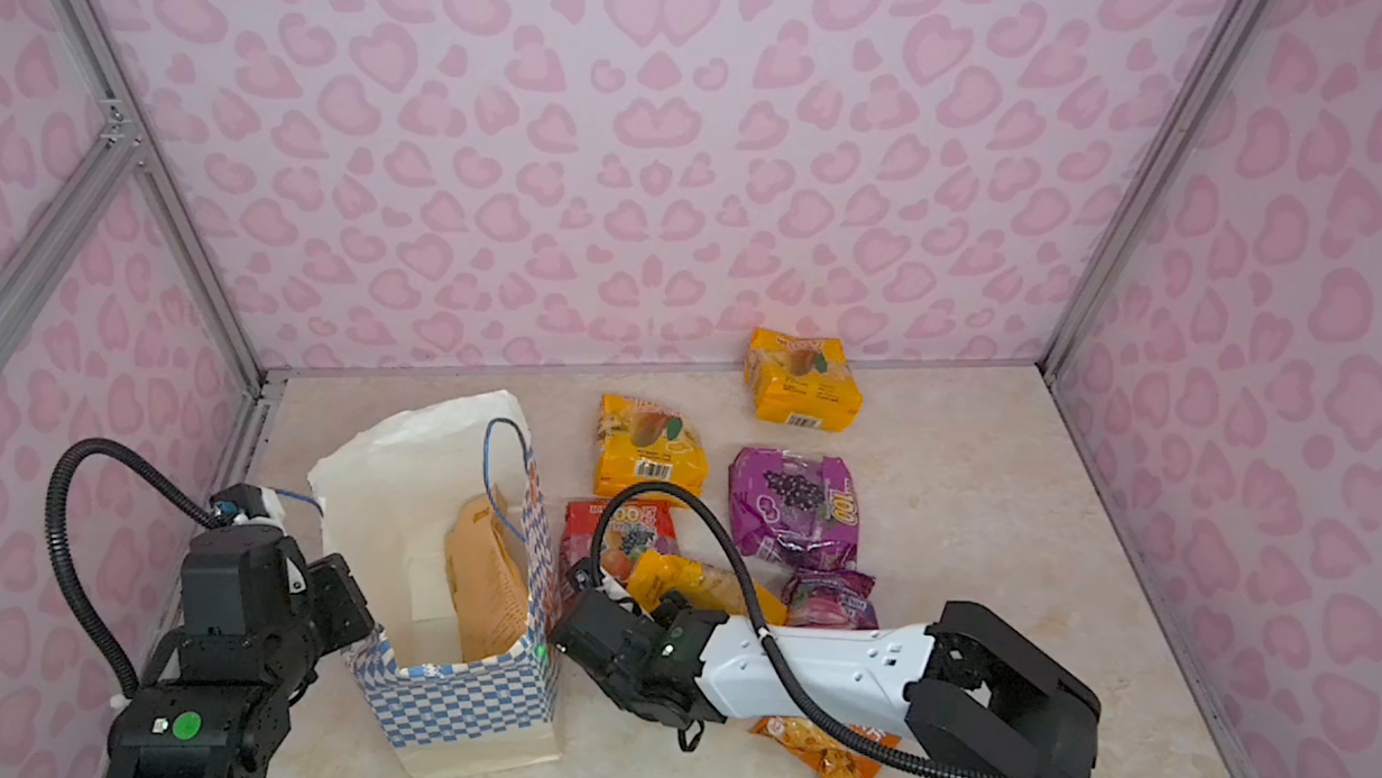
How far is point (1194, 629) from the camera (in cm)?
100.7
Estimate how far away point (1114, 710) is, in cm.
91.0
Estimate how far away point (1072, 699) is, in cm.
51.6
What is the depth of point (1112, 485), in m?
1.154
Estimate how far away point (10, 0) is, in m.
0.784
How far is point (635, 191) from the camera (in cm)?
104.6
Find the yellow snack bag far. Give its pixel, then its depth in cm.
(792, 378), 110.7 cm
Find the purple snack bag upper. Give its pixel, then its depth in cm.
(794, 510), 99.9 cm
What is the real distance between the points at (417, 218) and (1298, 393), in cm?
99.6
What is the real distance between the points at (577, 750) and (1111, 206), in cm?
93.4
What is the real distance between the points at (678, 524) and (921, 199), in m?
0.514
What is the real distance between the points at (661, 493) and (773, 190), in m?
0.489
